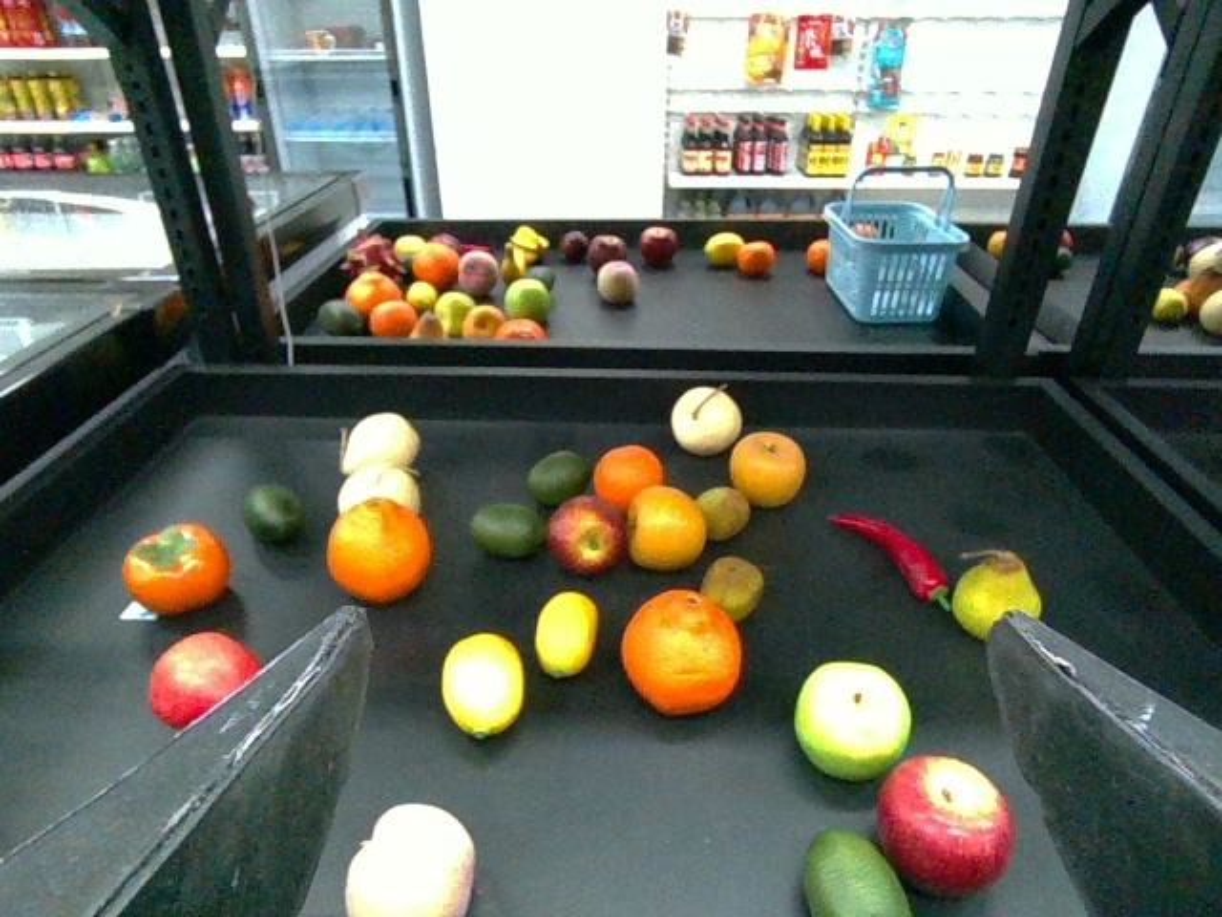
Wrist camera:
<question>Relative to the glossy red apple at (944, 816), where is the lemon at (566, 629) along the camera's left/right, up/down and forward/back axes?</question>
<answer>24.7 cm to the left, 8.3 cm up, 16.8 cm forward</answer>
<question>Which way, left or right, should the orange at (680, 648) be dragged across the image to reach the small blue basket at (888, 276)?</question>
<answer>right</answer>
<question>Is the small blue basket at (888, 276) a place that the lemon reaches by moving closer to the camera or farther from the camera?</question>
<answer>farther</answer>
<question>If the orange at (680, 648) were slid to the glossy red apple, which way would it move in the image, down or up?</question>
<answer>down</answer>
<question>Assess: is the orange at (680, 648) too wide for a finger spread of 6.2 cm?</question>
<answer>yes</answer>
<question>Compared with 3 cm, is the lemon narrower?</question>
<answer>no</answer>
